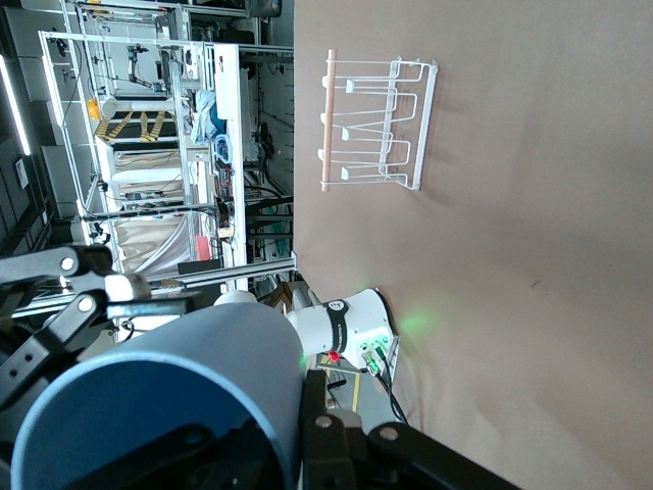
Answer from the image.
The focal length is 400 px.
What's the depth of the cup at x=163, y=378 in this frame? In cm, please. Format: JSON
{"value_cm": 16.3}
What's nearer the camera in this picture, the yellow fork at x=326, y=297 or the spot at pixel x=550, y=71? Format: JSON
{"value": null}
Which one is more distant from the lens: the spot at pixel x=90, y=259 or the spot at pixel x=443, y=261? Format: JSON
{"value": "spot at pixel x=443, y=261"}
